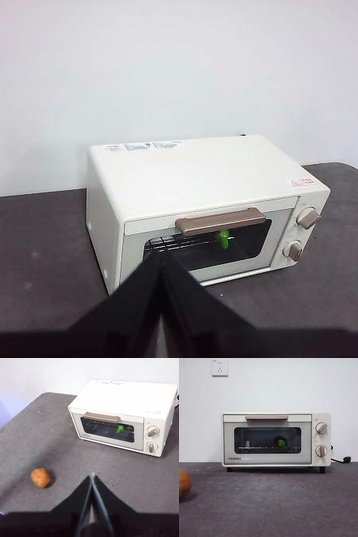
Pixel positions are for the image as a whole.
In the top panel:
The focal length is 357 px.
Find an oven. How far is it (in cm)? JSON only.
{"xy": [205, 206], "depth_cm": 50.9}
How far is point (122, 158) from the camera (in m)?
0.594
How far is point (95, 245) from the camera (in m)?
0.653
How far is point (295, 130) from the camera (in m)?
1.009
